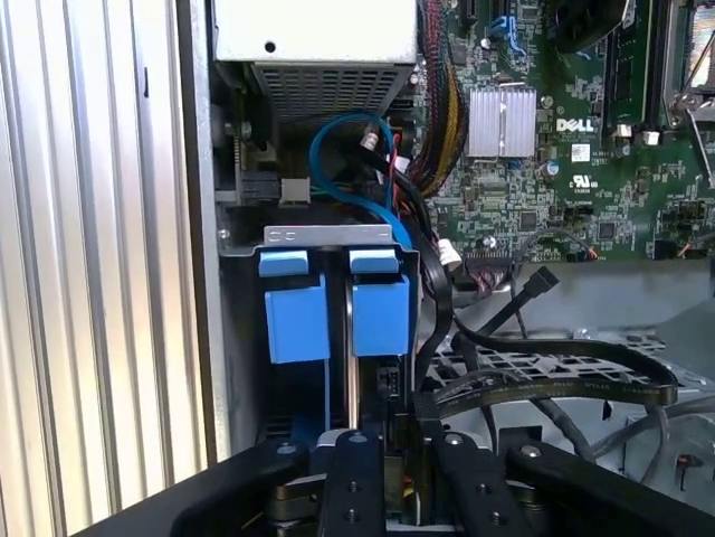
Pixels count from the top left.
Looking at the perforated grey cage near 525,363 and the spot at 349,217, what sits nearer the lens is the spot at 349,217.
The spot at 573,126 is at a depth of 29.3 cm.
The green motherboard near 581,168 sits 29.8 cm from the camera.
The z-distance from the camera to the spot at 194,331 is 30.6 cm.
